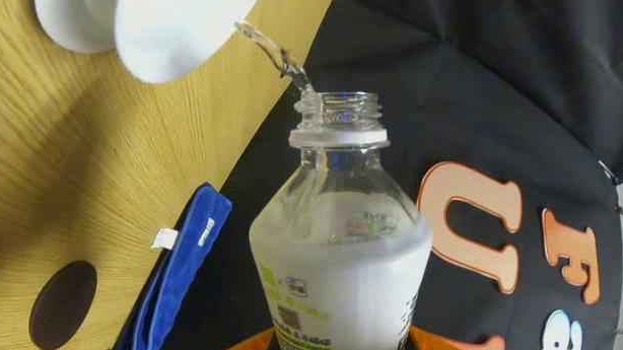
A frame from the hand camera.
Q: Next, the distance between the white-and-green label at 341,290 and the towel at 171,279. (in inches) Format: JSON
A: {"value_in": 14.9}
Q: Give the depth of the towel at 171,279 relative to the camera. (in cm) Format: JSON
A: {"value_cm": 38.6}
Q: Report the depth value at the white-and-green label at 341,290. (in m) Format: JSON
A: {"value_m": 0.083}
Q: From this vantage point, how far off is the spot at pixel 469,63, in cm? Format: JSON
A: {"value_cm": 71.1}
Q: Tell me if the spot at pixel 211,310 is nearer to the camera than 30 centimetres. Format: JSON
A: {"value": false}
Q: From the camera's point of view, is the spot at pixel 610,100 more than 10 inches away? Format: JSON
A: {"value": true}
